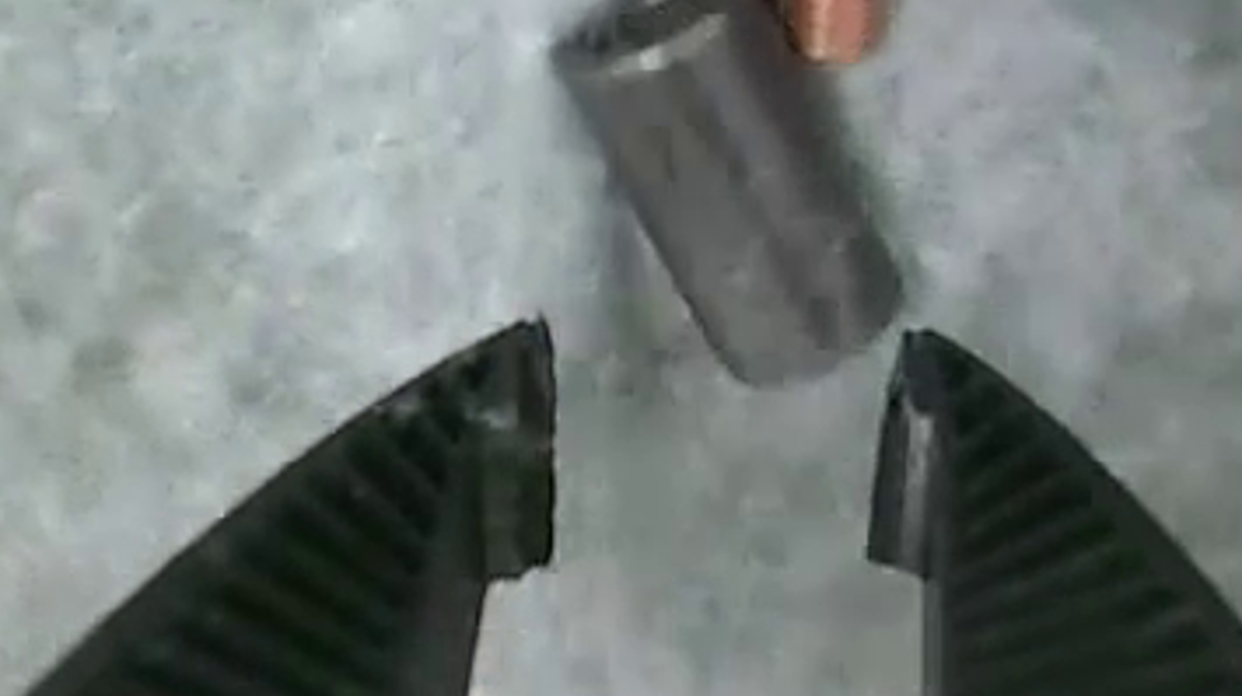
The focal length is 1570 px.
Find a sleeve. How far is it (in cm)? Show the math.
Pixel: (725, 166)
Opposite edges: (638, 218), (838, 118)
Span in pixels = sqrt((838 - 638)^2 + (218 - 118)^2) = 224 px
Actual span ≈ 2.0 cm
Depth = focal length * actual span / span in pixels = 1570 * 2.0 / 224 = 14.0 cm
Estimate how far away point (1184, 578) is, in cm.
10.0
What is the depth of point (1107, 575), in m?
0.10
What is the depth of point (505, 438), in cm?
11.6
